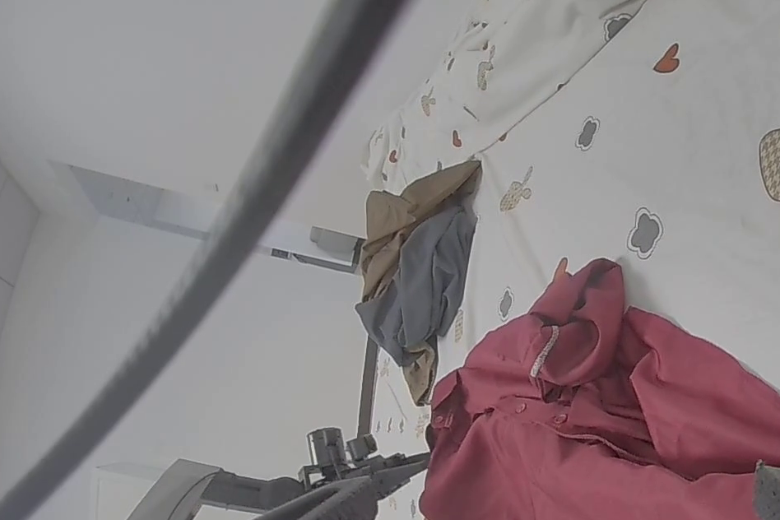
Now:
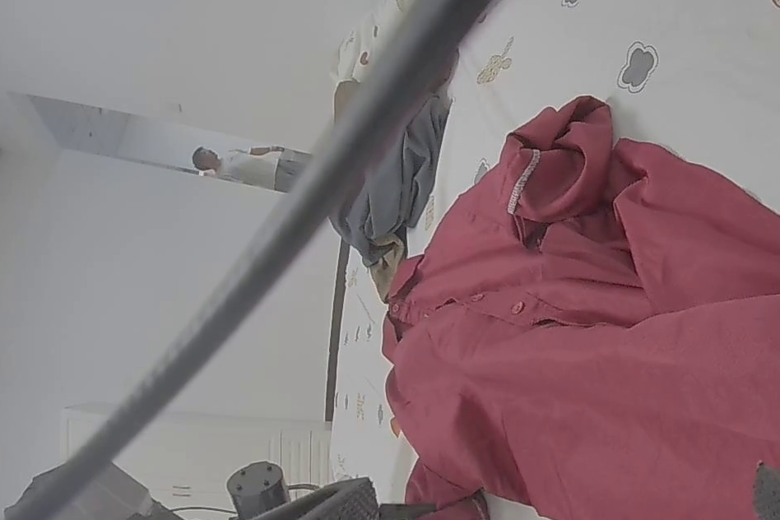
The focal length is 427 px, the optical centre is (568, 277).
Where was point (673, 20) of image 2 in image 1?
[676, 190]
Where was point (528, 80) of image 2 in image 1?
[547, 221]
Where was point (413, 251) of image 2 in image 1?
[444, 363]
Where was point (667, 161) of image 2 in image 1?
[675, 336]
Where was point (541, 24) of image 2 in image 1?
[557, 161]
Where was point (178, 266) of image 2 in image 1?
[211, 334]
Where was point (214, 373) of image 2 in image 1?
[244, 441]
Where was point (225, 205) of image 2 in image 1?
[258, 276]
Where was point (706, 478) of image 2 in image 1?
out of view
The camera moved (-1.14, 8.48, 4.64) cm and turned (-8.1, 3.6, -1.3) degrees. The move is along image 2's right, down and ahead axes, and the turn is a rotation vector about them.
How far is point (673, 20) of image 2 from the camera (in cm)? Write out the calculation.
In image 1: (676, 190)
Lens distortion: too large to triangulate
Depth ≈ 31.6 cm
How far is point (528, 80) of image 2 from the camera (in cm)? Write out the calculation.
In image 1: (547, 221)
Lens distortion: too large to triangulate
Depth ≈ 49.4 cm
